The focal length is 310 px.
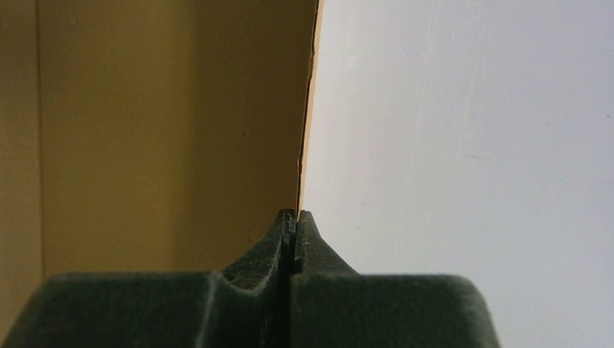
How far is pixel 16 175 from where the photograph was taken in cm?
20.0

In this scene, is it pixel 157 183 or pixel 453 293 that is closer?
pixel 453 293

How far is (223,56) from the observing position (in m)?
0.179

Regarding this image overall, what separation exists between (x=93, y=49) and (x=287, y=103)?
13.0 cm

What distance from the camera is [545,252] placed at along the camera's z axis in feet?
1.500

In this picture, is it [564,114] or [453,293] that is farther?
[564,114]

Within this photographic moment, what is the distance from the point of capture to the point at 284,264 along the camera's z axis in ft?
0.269

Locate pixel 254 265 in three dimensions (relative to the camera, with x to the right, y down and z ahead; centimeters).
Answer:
(-1.4, 2.3, 8.1)

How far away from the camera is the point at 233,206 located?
0.629ft

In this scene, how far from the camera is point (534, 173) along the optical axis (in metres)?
0.445

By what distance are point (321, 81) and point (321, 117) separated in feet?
0.199

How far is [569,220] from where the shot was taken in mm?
438

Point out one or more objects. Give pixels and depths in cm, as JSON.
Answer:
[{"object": "raised cardboard panel", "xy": [174, 130], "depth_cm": 19.3}]

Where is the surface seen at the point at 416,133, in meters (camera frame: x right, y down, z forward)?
(0.172, -0.068, 0.500)

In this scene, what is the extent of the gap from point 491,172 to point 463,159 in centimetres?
4.4

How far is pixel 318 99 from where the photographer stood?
0.551 meters

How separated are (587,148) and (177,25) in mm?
510

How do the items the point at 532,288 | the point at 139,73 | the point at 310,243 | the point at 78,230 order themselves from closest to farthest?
the point at 310,243 < the point at 139,73 < the point at 78,230 < the point at 532,288
